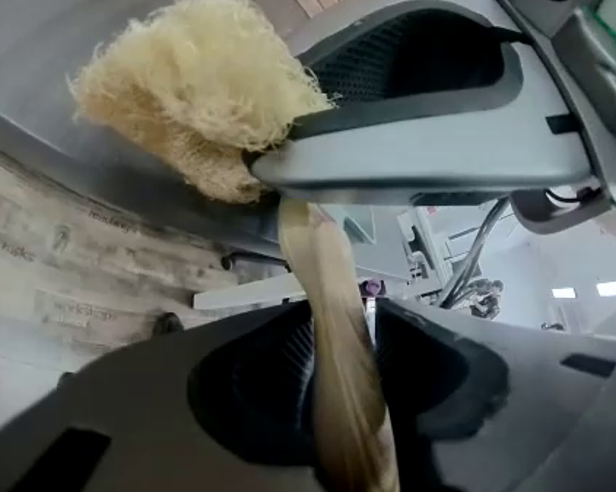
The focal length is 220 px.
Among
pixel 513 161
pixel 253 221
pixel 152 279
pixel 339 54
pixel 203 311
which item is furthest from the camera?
pixel 203 311

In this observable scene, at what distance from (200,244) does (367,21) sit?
96.3 cm

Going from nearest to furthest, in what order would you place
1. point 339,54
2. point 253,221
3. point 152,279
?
point 339,54 → point 253,221 → point 152,279

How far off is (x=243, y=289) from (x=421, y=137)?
2.248 feet

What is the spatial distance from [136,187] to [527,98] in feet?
0.49

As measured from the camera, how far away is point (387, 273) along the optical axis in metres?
0.31

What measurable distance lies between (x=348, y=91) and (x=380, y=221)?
0.31m

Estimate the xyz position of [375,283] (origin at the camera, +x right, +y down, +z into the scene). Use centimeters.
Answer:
(28.7, 17.0, 93.0)

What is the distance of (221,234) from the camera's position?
12.3 cm

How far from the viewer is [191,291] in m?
0.82

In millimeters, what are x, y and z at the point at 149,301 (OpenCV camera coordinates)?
(-530, 204, 690)

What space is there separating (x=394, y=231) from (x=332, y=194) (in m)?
0.42

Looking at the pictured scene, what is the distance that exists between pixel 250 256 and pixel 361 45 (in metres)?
1.03

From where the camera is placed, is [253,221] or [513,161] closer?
[513,161]

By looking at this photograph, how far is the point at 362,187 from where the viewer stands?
0.06 m

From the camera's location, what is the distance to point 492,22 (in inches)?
1.64

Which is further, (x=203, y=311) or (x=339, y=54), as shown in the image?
(x=203, y=311)

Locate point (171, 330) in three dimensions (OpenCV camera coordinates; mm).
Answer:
(-449, 291, 690)

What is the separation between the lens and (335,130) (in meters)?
0.06

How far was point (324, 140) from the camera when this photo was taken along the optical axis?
0.194 ft

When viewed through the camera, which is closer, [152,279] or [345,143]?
[345,143]

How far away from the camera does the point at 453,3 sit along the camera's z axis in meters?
0.05

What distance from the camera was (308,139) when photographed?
0.06 meters
